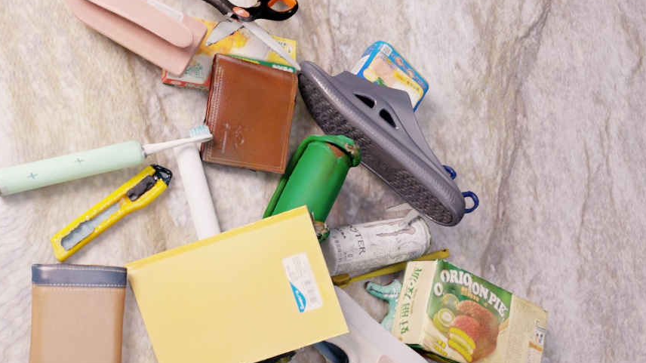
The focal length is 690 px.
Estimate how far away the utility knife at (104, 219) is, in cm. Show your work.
Edge pixels: (55, 253), (169, 169)
Physical size parallel to the image plane ≈ 15.0 cm
Apparent size = √((169 − 55)² + (253 − 169)²) = 142 px
Depth = focal length × physical size ÷ apparent size = 690 × 15.0 ÷ 142 = 72.9 cm
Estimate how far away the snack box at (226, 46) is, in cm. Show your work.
Edge pixels: (161, 81), (296, 43)
Physical size parallel to the image plane ≈ 16.4 cm
Apparent size = √((296 − 161)² + (81 − 43)²) = 140 px
Depth = focal length × physical size ÷ apparent size = 690 × 16.4 ÷ 140 = 80.8 cm
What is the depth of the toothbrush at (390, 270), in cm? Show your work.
Edge pixels: (332, 282), (450, 254)
Physical size parallel to the image plane ≈ 15.8 cm
Apparent size = √((450 − 332)² + (282 − 254)²) = 121 px
Depth = focal length × physical size ÷ apparent size = 690 × 15.8 ÷ 121 = 90.1 cm
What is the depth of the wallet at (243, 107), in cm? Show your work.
Edge pixels: (255, 63), (240, 168)
Physical size parallel to the image plane ≈ 12.2 cm
Apparent size = √((255 − 240)² + (168 − 63)²) = 106 px
Depth = focal length × physical size ÷ apparent size = 690 × 12.2 ÷ 106 = 79.4 cm
